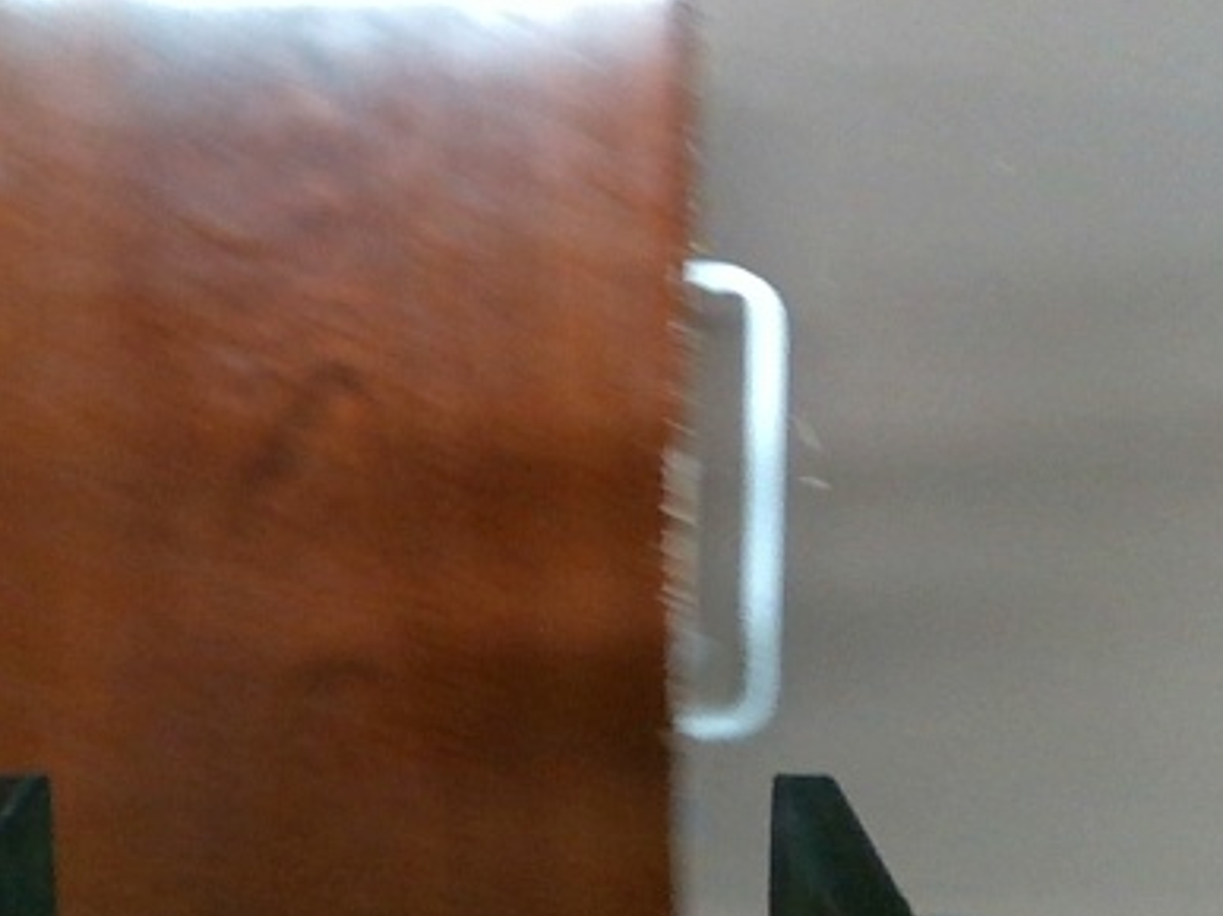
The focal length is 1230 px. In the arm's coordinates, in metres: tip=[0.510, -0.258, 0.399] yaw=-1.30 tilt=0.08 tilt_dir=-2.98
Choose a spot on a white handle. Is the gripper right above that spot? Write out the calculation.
White handle: at (766, 367)
Where the gripper would land: (460, 441)
Offset right in the picture ≈ 0.133 m
Offset up in the picture ≈ -0.020 m (as if seen from straight overhead; perspective puts the point's pixel above the landing spot)
Picture right, in the arm's axes = (cos(yaw), sin(yaw)) = (cos(-1.30), sin(-1.30)) = (0.267, -0.964)
Picture up, in the arm's axes = (-sin(yaw), cos(yaw)) = (0.964, 0.267)
Move = offset right · picture right + offset up · picture up = 0.133 · (0.267, -0.964) + (-0.020) · (0.964, 0.267) = (0.016, -0.134) m
Target = tip + move = (0.510, -0.258) + (0.016, -0.134) = (0.526, -0.392) m
Distance to move = √(0.016² + (-0.134)²) = 0.135 m
Lined up (within 0.02 m)? 0.135 ≥ 0.02, so no
